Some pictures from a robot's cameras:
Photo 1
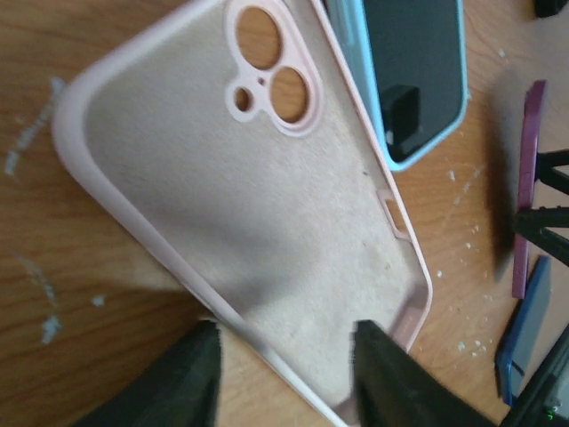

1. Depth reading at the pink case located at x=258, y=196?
4.0 in
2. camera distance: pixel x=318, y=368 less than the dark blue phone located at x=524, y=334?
yes
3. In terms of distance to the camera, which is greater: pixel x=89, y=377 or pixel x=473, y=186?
pixel x=473, y=186
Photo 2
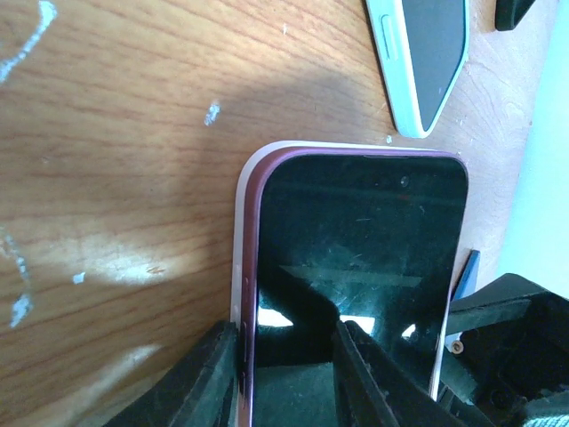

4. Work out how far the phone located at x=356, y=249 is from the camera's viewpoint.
3.6 in
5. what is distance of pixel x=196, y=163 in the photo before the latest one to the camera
3.5 in
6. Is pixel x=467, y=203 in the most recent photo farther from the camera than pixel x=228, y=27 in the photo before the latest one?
yes
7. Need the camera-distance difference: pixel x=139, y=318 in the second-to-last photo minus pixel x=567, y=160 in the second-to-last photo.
-6.3 in
